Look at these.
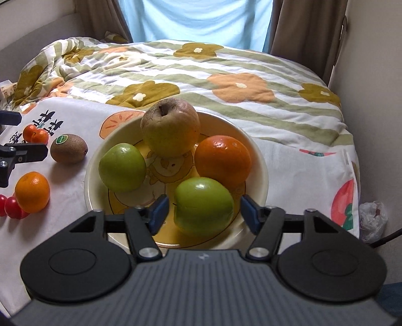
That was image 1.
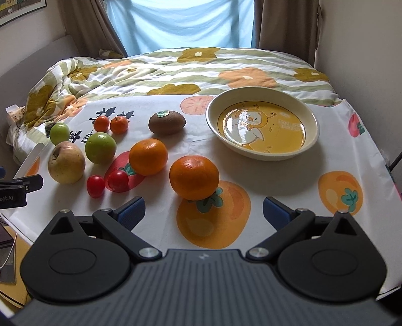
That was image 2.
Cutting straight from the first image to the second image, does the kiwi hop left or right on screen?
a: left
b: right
b
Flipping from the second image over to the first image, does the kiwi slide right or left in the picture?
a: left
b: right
a
